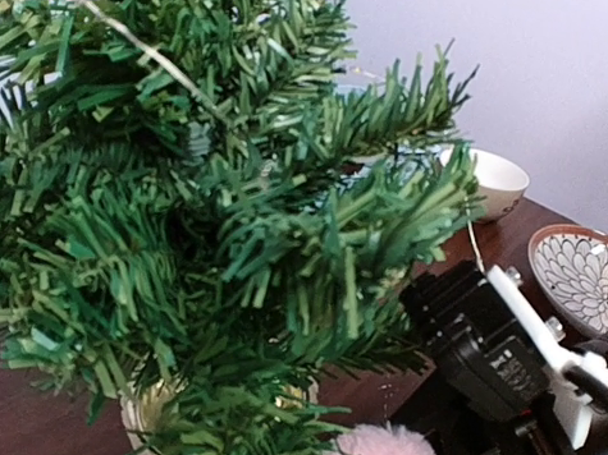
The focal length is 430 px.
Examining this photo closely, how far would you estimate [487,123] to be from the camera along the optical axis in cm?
66.5

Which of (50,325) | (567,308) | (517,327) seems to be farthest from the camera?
(567,308)

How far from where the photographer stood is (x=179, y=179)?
5.19 inches

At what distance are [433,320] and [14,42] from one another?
12.7 centimetres

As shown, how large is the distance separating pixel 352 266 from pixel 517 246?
46.2 centimetres

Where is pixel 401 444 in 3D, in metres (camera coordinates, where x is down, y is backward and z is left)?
(0.087, -0.156, -0.040)

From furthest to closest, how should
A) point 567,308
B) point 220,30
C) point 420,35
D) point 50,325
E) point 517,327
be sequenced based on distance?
1. point 420,35
2. point 567,308
3. point 220,30
4. point 517,327
5. point 50,325

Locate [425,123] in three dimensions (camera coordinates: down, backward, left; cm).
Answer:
(-3.3, -13.0, -3.8)

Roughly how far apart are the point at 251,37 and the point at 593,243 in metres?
0.49

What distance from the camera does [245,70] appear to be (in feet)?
0.45

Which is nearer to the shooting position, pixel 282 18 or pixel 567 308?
pixel 282 18

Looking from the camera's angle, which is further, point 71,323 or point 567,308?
point 567,308

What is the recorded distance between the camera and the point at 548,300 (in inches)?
15.28

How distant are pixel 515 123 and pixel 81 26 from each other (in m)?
0.68

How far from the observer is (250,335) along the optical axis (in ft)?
0.32

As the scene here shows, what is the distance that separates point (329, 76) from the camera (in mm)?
149

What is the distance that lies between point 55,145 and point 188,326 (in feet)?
0.20

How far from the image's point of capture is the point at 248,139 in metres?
0.14

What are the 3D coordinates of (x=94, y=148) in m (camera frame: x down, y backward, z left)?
(-0.024, -0.116, 0.062)

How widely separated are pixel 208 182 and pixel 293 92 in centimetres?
4.6

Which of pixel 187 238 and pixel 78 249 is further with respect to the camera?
pixel 187 238

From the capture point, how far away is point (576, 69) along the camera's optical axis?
524 millimetres

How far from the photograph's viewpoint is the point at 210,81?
0.13 m
